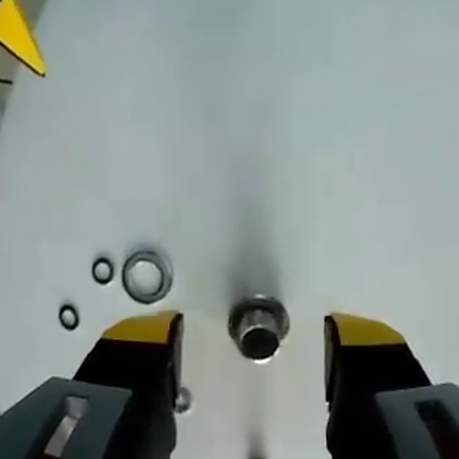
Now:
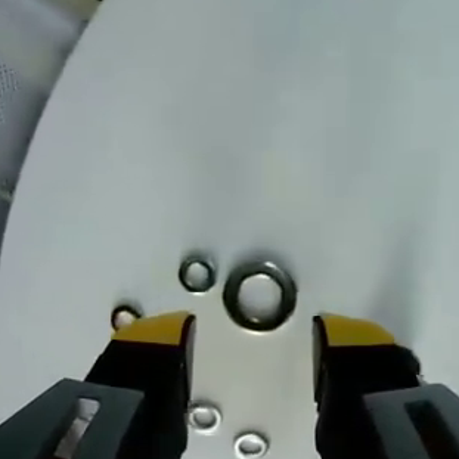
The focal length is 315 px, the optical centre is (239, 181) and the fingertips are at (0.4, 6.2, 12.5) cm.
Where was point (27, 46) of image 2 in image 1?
out of view
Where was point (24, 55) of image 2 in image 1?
out of view
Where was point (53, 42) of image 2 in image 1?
out of view
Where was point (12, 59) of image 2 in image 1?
out of view
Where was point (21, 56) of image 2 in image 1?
out of view
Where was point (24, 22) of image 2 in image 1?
out of view
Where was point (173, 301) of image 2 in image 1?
[93, 294]
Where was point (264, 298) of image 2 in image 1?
[150, 278]
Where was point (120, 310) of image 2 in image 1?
[63, 310]
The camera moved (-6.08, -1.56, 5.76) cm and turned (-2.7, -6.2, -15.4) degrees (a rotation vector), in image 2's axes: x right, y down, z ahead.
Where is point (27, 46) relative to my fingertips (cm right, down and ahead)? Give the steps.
In image 1: out of view, so can't triangulate
Depth ≈ 17.3 cm
Right of the camera ≈ -15.3 cm
Down from the camera ≈ -9.7 cm
Offset = (right, down, depth) − fingertips = (-15.3, -9.7, 17.3) − (0.4, 6.2, 12.5) = (-15.7, -15.9, 4.8) cm
Would closing now pinch that exact spot? no
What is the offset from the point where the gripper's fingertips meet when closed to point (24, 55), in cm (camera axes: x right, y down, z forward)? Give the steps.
In image 1: out of view, so can't triangulate
Depth ≈ 17.4 cm
Right of the camera ≈ -15.5 cm
Down from the camera ≈ -9.1 cm
Offset = (right, down, depth) − fingertips = (-15.5, -9.1, 17.4) − (0.4, 6.2, 12.5) = (-15.9, -15.3, 4.9) cm
Would closing now pinch that exact spot? no
